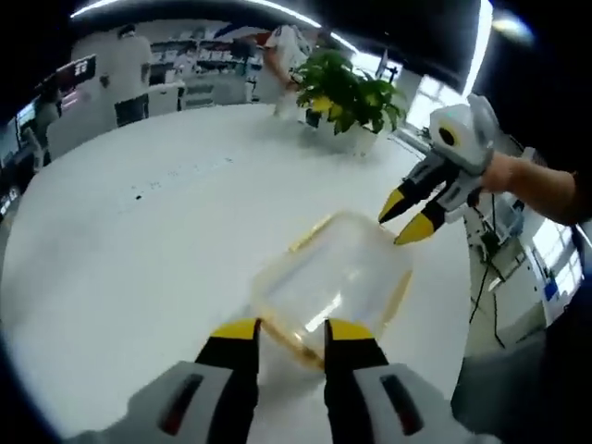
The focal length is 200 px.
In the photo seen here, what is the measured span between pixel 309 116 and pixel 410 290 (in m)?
0.729

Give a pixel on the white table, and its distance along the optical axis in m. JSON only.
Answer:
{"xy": [139, 231], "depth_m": 0.216}

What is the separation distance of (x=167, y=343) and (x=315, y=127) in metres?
0.818

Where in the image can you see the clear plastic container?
(331, 282)

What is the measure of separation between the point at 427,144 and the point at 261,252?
12.932ft

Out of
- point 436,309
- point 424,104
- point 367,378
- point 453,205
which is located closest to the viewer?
point 367,378

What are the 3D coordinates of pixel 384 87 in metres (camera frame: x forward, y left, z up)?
(0.406, -0.262, 0.408)

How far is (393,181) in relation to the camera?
544 millimetres

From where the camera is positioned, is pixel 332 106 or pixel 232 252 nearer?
pixel 232 252

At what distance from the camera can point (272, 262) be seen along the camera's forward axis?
0.791ft

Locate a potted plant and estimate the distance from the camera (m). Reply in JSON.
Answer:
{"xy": [351, 92], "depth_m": 0.436}

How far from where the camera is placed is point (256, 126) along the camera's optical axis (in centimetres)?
60.3

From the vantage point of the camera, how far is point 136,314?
14.5cm

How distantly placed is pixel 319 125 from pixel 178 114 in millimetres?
591

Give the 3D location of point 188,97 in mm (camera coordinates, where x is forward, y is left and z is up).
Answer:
(1879, 1396, 1749)

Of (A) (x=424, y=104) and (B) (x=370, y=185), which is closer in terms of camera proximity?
(B) (x=370, y=185)

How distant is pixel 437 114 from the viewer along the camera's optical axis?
0.138 meters

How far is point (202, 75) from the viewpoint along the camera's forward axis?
201.9 cm

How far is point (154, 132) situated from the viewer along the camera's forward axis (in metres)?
0.453

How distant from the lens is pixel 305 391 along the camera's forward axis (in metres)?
0.139
